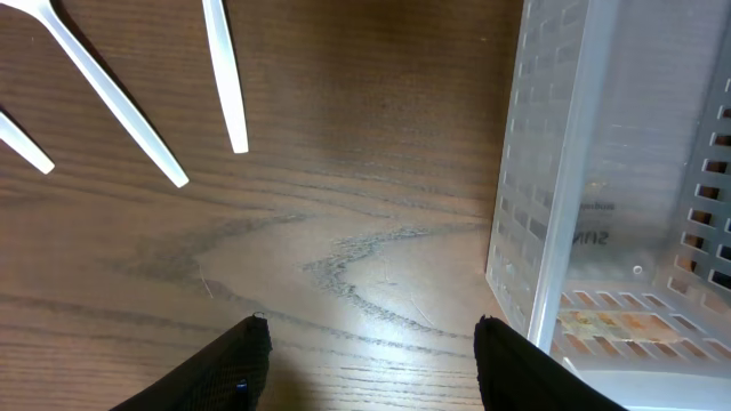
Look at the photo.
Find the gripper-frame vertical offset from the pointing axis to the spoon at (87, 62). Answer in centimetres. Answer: up 5.6 centimetres
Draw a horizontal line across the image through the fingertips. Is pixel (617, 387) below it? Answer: yes
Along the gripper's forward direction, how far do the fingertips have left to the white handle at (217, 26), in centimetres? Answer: approx. 13.4 centimetres
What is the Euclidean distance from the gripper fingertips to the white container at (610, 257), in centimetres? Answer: approx. 18.8 centimetres
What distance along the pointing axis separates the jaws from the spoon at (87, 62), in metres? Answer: approx. 0.128 metres
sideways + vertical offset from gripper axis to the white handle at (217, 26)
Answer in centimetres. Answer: left 7.5 centimetres, then up 7.2 centimetres
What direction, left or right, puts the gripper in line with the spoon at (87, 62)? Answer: left
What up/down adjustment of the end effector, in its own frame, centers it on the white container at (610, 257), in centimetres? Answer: down 5.0 centimetres
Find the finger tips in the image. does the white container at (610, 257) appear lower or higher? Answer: higher
